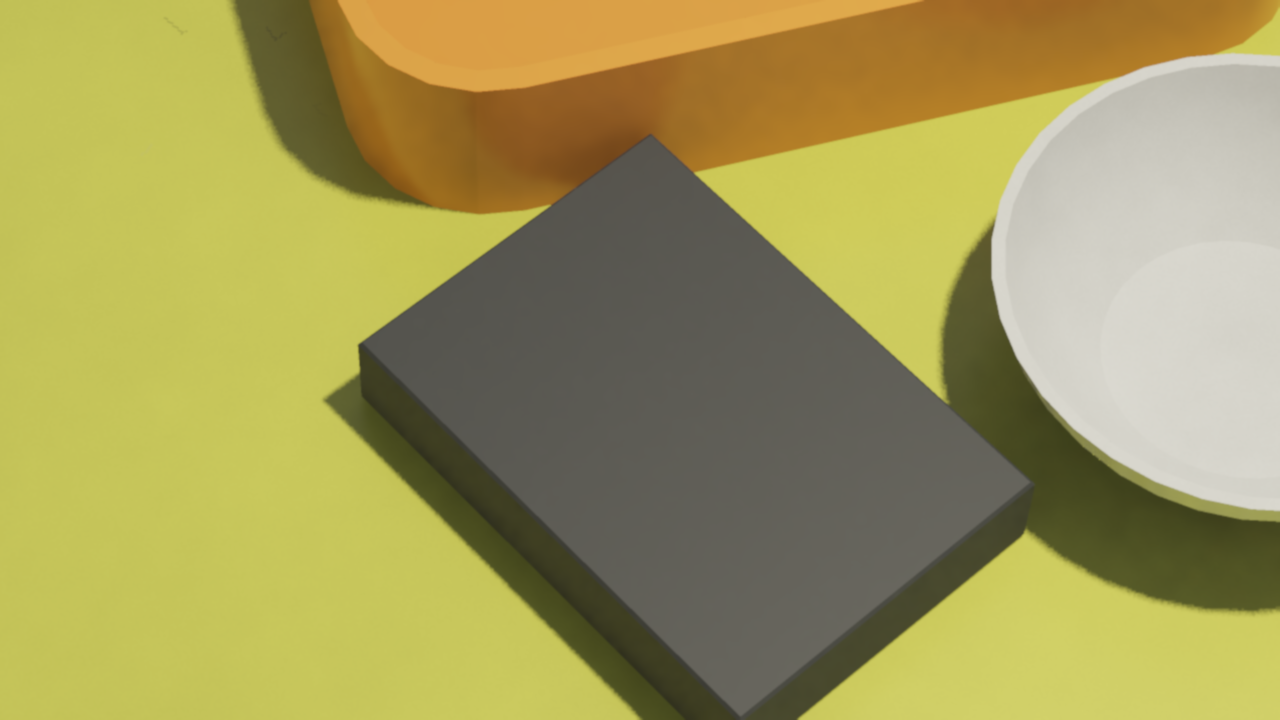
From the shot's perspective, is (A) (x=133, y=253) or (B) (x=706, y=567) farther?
(A) (x=133, y=253)

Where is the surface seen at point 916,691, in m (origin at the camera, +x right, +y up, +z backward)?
(0.061, -0.073, -0.820)

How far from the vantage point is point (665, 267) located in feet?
2.787

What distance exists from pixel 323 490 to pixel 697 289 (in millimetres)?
96

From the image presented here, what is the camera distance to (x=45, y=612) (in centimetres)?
82.5

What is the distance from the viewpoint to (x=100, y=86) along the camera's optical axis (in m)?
0.903

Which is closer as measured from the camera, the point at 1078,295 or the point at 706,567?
the point at 706,567

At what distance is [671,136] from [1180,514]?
5.84 inches

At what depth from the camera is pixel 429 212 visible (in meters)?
0.885

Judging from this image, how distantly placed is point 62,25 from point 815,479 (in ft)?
0.752

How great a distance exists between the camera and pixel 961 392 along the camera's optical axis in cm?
86.1

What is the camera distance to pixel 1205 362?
0.863m

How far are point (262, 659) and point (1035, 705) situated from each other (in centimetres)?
17.0

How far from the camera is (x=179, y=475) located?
2.771 ft

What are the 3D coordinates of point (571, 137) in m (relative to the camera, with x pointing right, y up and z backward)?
(-0.016, 0.052, -0.866)

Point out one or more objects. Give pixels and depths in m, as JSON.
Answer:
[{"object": "box", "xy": [694, 442], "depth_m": 0.825}]

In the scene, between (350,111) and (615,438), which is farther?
(350,111)

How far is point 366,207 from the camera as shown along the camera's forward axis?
2.905 ft
